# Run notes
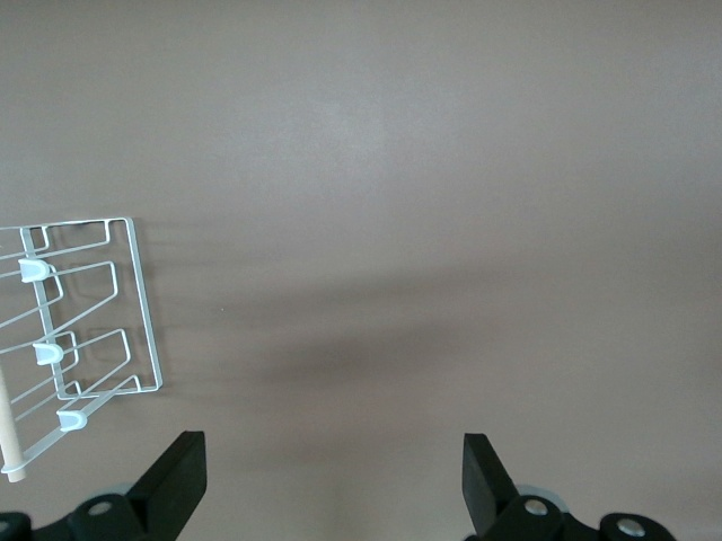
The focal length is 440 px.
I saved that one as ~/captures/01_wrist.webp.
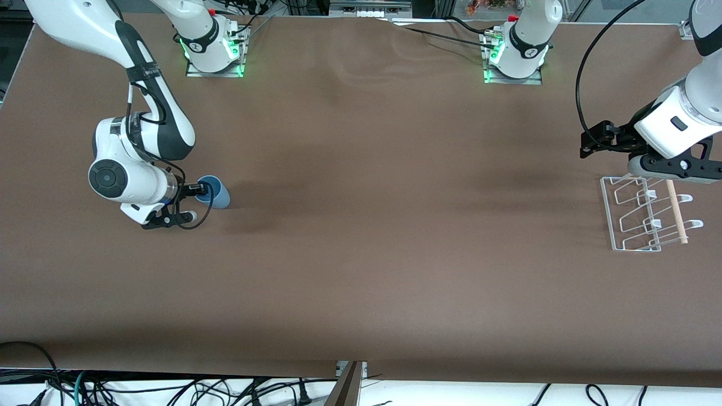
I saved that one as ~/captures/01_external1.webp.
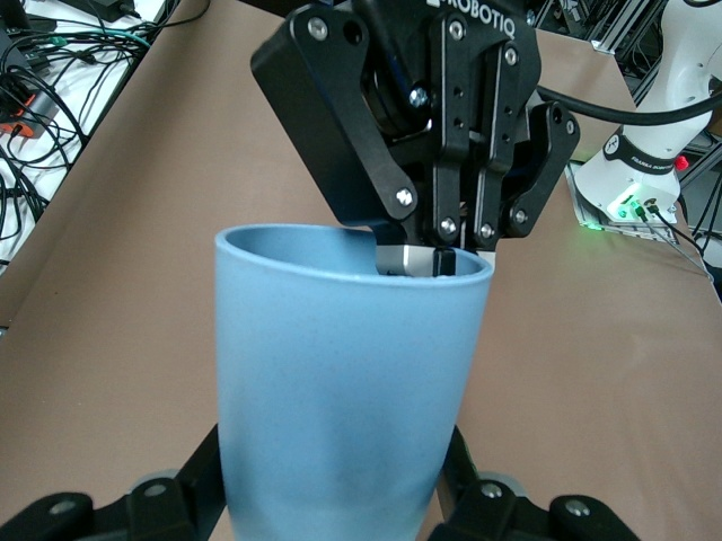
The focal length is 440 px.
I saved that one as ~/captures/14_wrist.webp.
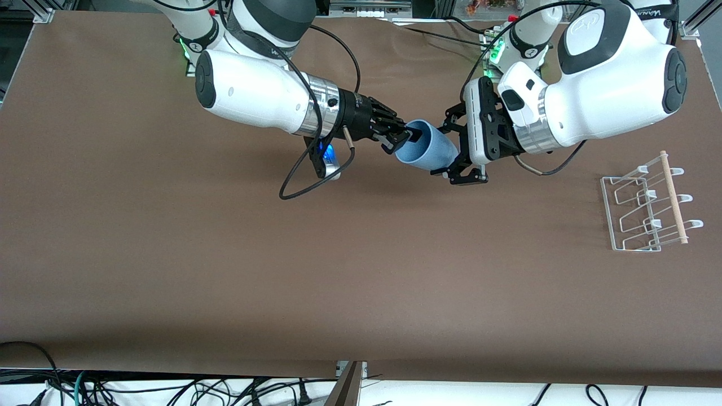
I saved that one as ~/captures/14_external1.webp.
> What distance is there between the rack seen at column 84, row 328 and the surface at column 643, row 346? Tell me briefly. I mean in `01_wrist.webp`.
Approximately 72.8 cm.
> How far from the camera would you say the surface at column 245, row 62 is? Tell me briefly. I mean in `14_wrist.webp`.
That's 93.3 cm.
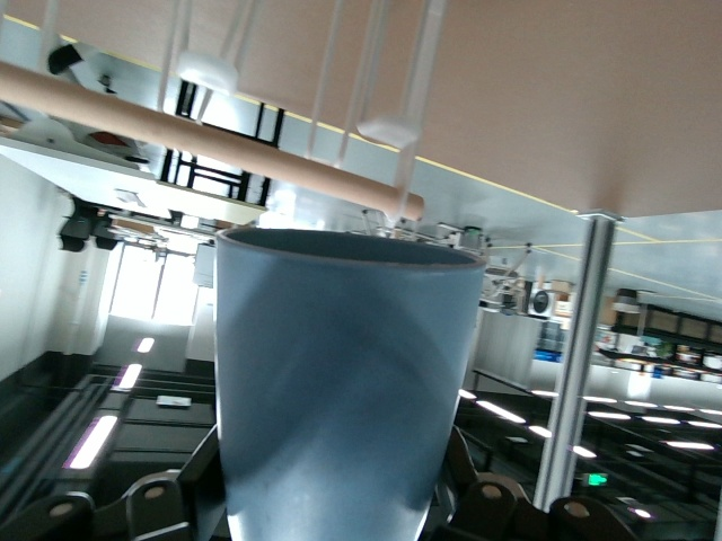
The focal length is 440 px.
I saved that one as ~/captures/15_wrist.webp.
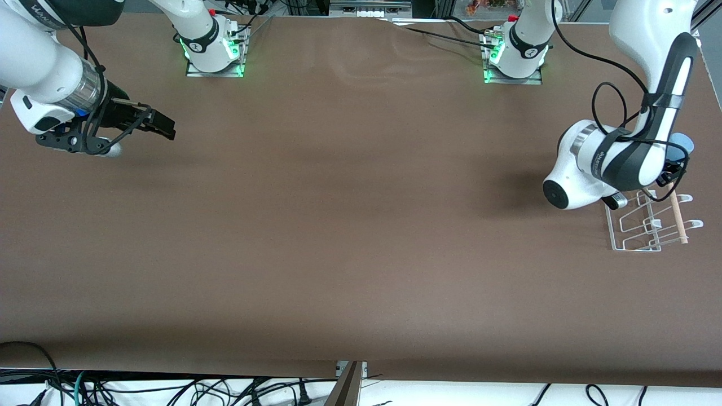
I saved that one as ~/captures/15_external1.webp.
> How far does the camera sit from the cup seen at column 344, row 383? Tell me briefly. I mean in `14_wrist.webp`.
Somewhere near 9.9 cm.
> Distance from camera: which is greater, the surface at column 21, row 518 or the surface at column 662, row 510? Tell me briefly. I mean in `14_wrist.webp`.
It's the surface at column 662, row 510.
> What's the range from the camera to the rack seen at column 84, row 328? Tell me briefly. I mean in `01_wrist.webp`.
That's 55.7 cm.
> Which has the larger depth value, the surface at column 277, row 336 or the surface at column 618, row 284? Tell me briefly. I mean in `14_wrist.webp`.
Probably the surface at column 618, row 284.
